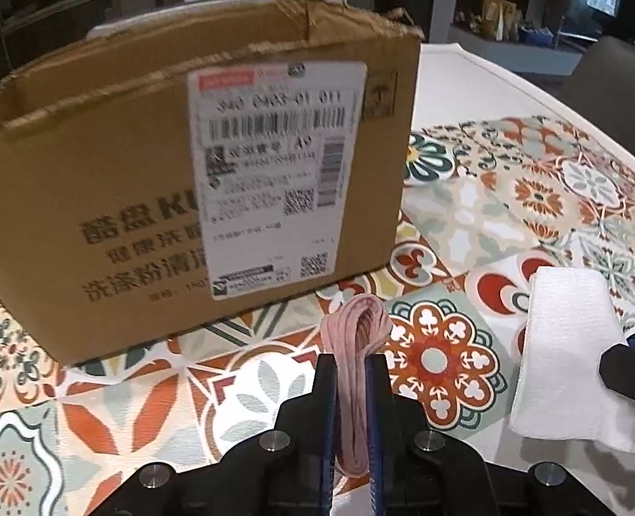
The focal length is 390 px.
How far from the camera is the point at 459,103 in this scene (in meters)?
0.446

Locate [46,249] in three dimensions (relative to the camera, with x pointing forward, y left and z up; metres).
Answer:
(0.147, 0.123, 0.004)

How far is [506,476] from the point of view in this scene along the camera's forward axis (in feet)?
0.209

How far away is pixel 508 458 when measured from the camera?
6.55 inches

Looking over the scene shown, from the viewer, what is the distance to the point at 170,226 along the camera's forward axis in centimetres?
16.8

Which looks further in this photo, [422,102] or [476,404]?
[422,102]

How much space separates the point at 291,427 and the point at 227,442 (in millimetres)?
119

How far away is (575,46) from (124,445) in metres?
3.293

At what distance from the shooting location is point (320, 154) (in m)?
0.174

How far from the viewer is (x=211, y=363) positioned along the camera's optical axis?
21.3cm

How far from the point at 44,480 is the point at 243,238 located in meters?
0.185

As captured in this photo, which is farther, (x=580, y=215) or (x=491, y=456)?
(x=580, y=215)

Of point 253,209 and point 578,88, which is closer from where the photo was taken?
point 253,209

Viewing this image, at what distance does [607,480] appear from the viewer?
0.146 meters

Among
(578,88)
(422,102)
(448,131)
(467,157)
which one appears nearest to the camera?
(467,157)

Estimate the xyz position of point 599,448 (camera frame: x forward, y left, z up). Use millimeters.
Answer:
(160, -159, -110)

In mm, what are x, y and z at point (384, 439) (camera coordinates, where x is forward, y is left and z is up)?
(78, -14, -39)

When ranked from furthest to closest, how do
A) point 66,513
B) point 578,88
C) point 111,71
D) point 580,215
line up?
point 578,88 → point 580,215 → point 111,71 → point 66,513

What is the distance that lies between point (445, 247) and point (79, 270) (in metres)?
0.233

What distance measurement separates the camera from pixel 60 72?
20.6cm

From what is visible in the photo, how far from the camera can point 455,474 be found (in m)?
0.062

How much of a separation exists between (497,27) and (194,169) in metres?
2.476

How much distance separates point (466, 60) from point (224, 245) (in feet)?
1.969
